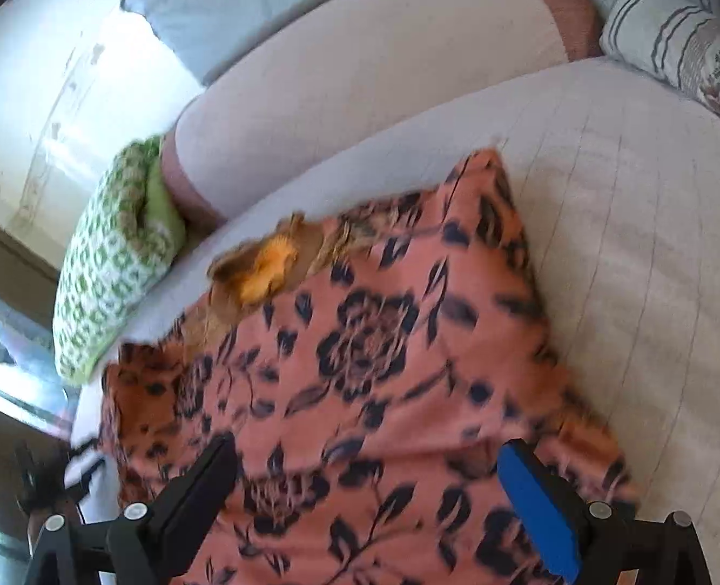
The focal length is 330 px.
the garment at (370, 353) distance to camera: 19.0 cm
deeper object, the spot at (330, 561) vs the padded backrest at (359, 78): the padded backrest at (359, 78)
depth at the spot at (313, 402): 19.3 cm
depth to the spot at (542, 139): 23.9 cm
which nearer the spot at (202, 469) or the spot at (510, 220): the spot at (202, 469)
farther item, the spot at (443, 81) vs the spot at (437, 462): the spot at (443, 81)
